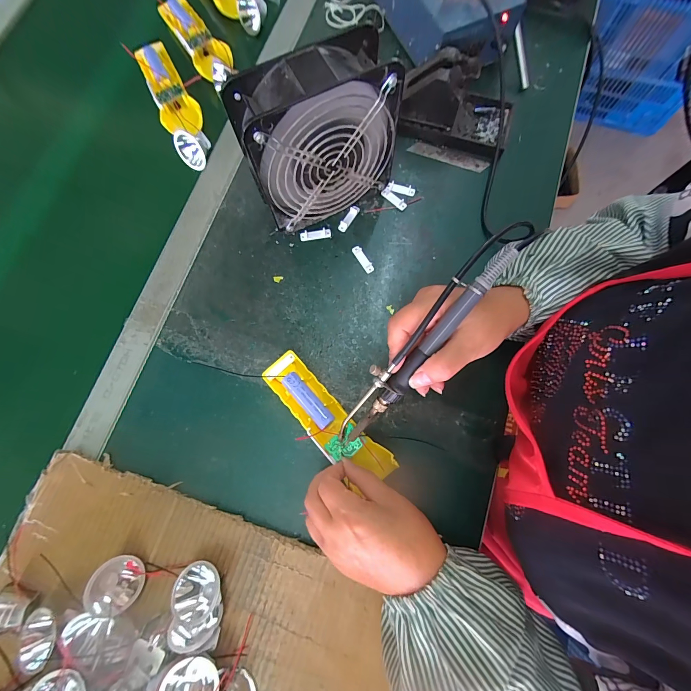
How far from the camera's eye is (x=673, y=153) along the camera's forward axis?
1.229 meters

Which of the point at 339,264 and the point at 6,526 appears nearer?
the point at 339,264

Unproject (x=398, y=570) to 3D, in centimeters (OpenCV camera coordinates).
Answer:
(3.8, 15.9, 22.3)

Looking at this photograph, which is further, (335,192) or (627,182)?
(627,182)

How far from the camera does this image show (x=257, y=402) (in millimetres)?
342

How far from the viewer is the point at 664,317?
193 mm

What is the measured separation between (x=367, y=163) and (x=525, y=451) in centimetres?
31.1

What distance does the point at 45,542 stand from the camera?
1.010 feet

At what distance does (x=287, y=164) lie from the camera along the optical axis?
0.288 m

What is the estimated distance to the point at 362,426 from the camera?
0.283 m

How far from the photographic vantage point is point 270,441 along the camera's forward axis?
0.334 meters

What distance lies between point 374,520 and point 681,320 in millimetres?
228

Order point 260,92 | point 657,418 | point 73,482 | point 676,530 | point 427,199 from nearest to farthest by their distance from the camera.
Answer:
point 676,530, point 657,418, point 260,92, point 73,482, point 427,199

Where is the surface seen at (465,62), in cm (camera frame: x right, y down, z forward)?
(13.7, -32.2, 36.0)

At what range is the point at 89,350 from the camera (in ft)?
5.468

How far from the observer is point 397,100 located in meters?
0.290

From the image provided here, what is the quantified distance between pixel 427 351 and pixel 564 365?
10.3 cm

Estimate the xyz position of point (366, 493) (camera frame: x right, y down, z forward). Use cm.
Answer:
(1.7, 12.3, 26.3)

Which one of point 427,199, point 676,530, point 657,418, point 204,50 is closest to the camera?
point 676,530

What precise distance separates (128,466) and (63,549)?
8.8 cm

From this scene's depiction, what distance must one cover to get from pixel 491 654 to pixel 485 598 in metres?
0.029

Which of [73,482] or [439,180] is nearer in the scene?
[73,482]

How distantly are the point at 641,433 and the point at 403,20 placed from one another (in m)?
0.547
